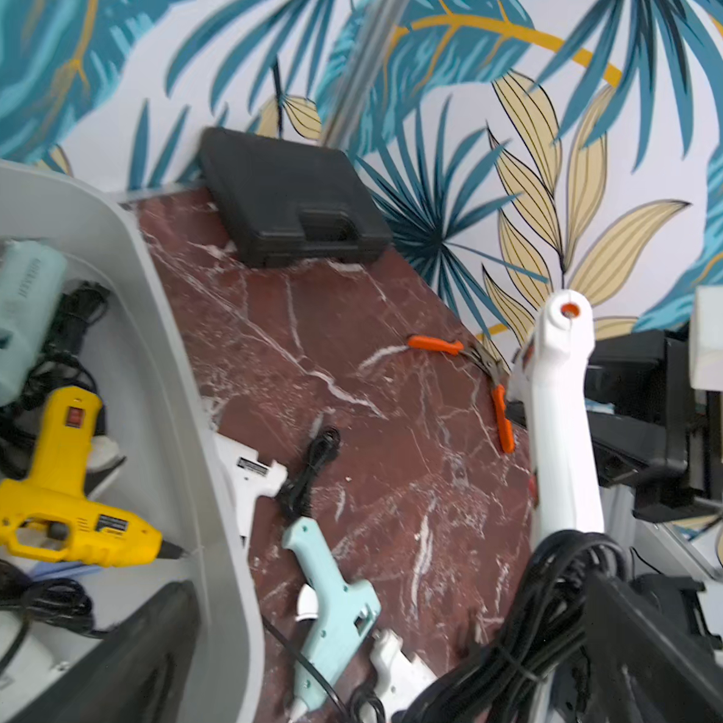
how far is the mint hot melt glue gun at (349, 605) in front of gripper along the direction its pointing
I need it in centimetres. 17.5 cm
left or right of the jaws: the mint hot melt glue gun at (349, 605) left
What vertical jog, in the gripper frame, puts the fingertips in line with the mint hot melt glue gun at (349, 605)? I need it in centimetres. down 26.0 cm
